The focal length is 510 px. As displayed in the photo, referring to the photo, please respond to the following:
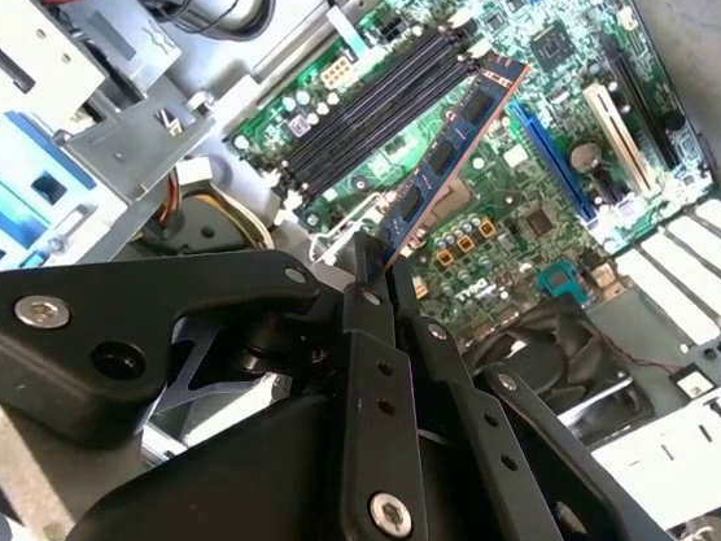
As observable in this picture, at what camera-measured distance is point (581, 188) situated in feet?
1.191

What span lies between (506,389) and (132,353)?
0.253ft

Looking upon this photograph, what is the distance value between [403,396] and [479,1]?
0.294 m

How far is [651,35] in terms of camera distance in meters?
0.317

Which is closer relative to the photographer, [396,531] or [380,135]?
[396,531]

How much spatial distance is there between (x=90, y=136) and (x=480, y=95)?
16.6 centimetres

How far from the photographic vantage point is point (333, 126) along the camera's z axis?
335mm

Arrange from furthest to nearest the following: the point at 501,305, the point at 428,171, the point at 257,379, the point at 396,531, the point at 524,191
the point at 501,305
the point at 524,191
the point at 428,171
the point at 257,379
the point at 396,531

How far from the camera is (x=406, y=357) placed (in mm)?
97

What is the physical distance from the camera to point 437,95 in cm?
32.8

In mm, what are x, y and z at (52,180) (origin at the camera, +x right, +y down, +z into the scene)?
(-122, -35, 201)

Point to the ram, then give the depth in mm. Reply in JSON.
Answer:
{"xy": [451, 148], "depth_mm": 147}

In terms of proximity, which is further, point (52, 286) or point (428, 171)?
point (428, 171)

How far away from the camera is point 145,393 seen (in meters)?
0.066

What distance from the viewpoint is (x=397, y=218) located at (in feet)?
0.523

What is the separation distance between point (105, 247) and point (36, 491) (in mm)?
216

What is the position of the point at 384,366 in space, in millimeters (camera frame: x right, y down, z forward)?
(4, 17, 92)

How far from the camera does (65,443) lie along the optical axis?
6.5 cm
